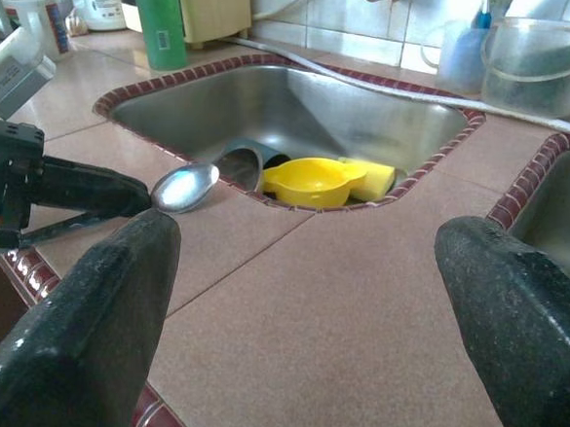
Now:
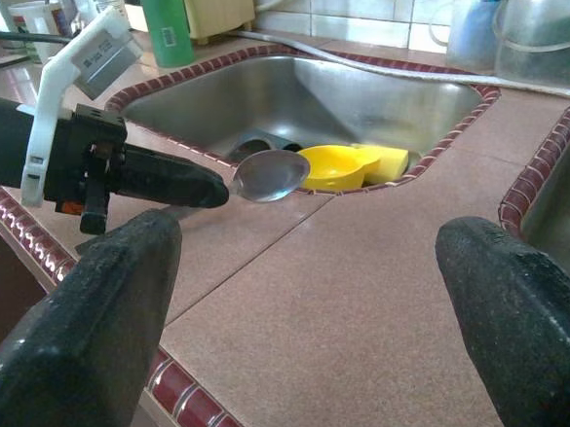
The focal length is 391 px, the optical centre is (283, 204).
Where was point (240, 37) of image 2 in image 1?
[235, 44]
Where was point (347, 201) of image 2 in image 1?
[327, 220]
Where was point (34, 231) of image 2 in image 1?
hidden
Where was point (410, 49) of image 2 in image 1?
[402, 68]
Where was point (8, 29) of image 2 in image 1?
[0, 21]
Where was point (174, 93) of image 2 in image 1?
[165, 97]
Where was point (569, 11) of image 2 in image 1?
[554, 44]
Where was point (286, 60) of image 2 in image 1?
[280, 70]
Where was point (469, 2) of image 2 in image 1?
[459, 27]
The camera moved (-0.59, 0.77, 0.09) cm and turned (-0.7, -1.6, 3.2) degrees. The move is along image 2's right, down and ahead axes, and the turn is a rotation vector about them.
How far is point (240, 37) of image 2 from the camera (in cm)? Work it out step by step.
Match in image 1: (235, 44)
Lens distortion: small
Corrected for the turn = (235, 44) rotated by (0.7, 1.6, -3.2) degrees = (237, 42)
Shift in y = 42 - 37 = 5 px, too small to triangulate
Estimated depth ≈ 72.8 cm
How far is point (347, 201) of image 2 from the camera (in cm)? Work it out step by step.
Match in image 1: (327, 220)
Lens distortion: small
Corrected for the turn = (327, 220) rotated by (0.7, 1.6, -3.2) degrees = (339, 212)
Shift in y = 212 - 201 = 11 px
Pixels from centre = 212 - 204 = 8 px
Depth = (focal length * move down - pixels from centre * move ahead) / shift = (391 * 0.77 - 8 * 0.09) / 11 = (301.07 - 0.72) / 11 = 300.35 / 11 = 27.3 cm
